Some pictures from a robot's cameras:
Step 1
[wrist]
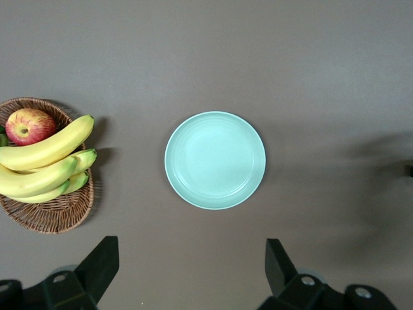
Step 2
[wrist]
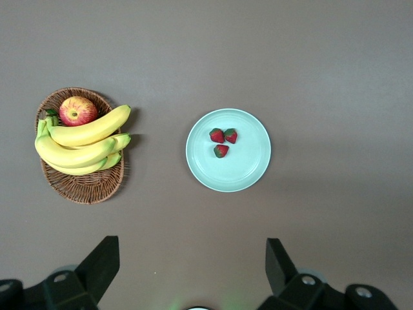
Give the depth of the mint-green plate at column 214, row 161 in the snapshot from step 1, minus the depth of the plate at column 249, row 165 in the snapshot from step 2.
-9.6 cm

